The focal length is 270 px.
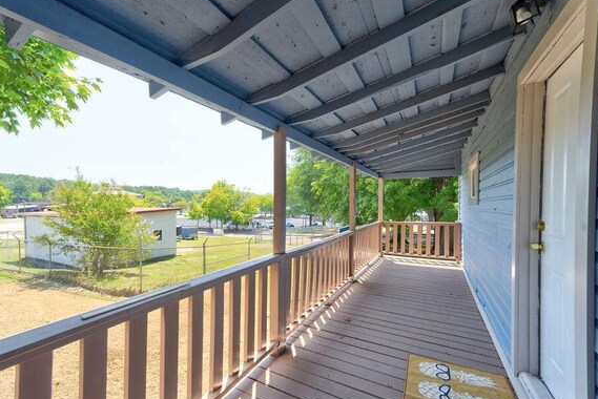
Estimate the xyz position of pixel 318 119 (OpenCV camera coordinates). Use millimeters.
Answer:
(184, -771, 2655)

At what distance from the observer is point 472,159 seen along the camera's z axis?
400 cm

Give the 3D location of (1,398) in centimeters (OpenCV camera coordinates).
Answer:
(-291, 195, 254)

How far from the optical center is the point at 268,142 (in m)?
2.57

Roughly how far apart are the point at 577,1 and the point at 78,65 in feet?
19.5

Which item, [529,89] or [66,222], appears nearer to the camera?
[529,89]

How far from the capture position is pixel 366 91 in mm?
2164

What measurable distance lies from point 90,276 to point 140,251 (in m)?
1.69

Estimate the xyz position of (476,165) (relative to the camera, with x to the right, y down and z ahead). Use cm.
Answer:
(222, -43, 357)

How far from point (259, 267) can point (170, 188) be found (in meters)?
15.2

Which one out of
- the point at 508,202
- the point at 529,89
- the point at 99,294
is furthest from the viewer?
the point at 99,294

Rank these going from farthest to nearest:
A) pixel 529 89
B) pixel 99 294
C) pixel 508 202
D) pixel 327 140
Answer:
pixel 99 294 → pixel 327 140 → pixel 508 202 → pixel 529 89

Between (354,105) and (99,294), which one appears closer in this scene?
(354,105)

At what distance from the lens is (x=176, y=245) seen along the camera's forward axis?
36.5ft

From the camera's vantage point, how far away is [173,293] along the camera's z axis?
1.40 metres

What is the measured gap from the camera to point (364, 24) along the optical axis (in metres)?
1.47

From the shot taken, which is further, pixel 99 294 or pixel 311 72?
pixel 99 294

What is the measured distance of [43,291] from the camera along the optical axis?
21.8 feet

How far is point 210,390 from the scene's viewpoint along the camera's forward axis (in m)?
1.71

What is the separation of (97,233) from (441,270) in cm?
929

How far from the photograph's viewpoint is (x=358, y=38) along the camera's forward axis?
1576mm

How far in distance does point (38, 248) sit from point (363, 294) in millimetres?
9806

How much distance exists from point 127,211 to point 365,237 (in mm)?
7455
